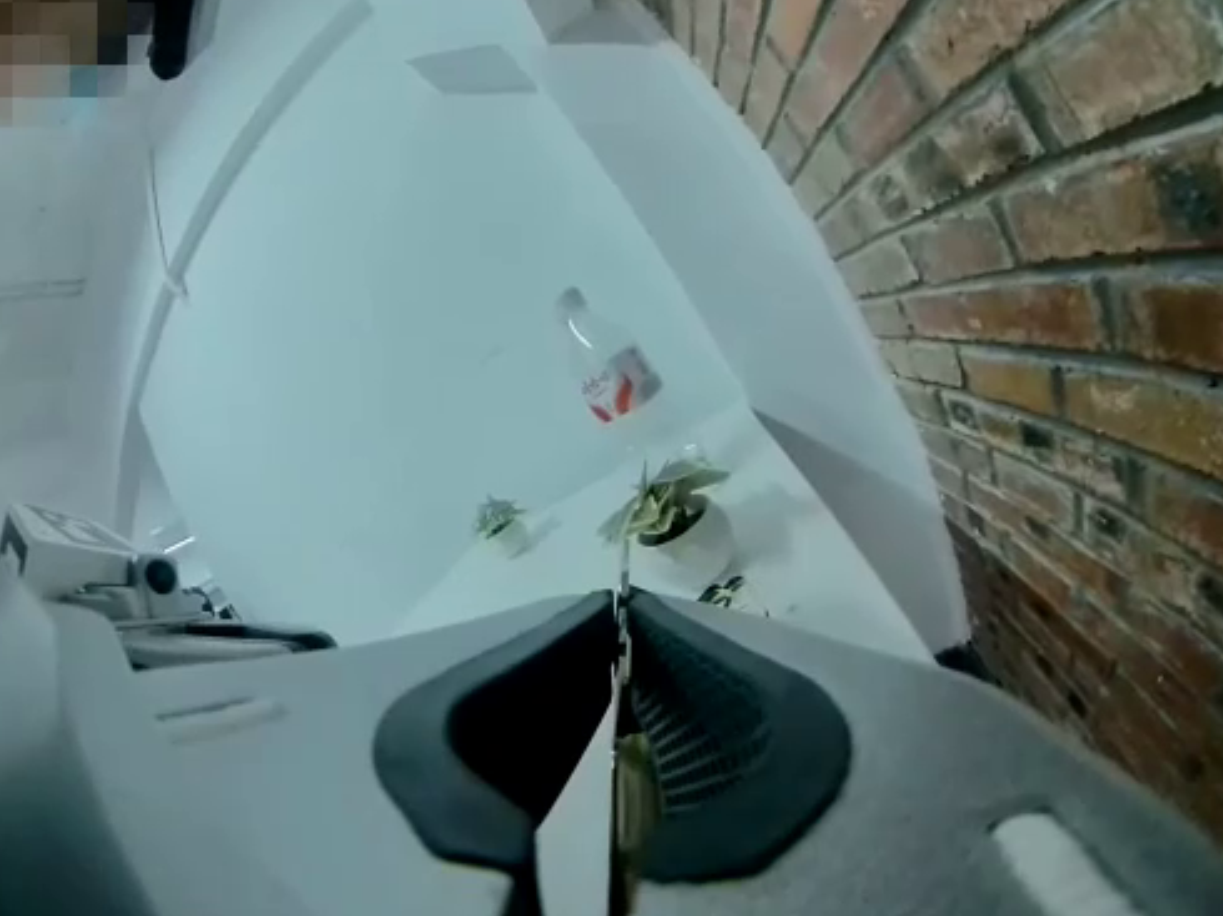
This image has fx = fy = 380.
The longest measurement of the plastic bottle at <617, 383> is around 12 cm.
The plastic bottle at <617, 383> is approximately 6 cm in width.
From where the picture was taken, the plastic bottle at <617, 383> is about 31 cm away.
